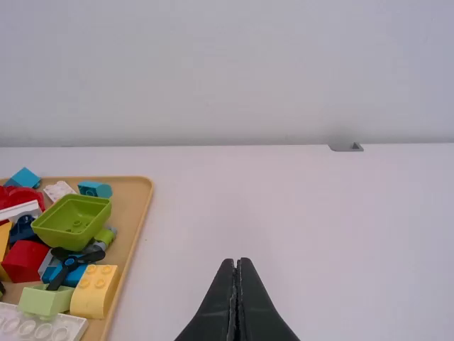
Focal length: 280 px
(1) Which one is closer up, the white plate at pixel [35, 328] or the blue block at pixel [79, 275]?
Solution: The white plate is nearer the lens.
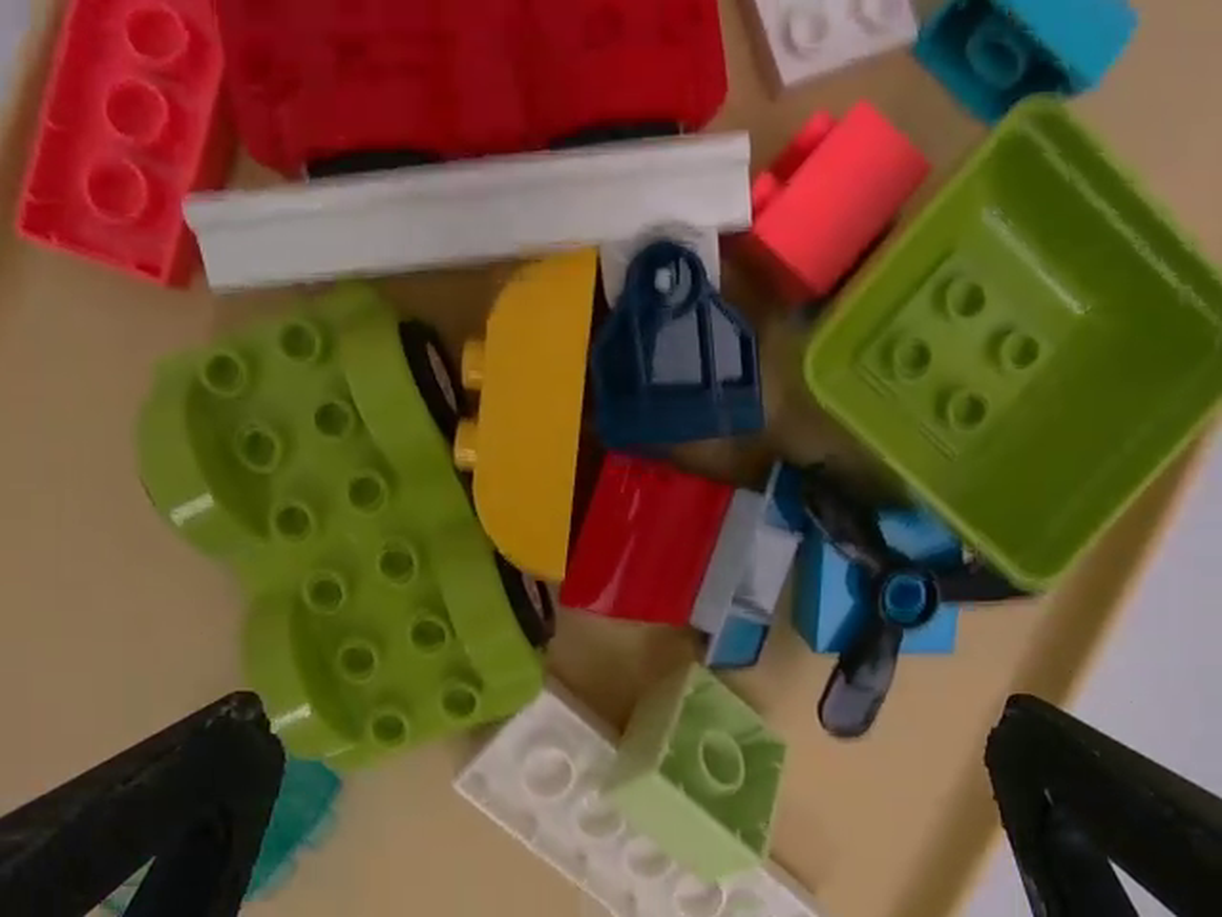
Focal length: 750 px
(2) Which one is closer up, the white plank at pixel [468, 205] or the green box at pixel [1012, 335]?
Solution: The white plank is nearer the lens.
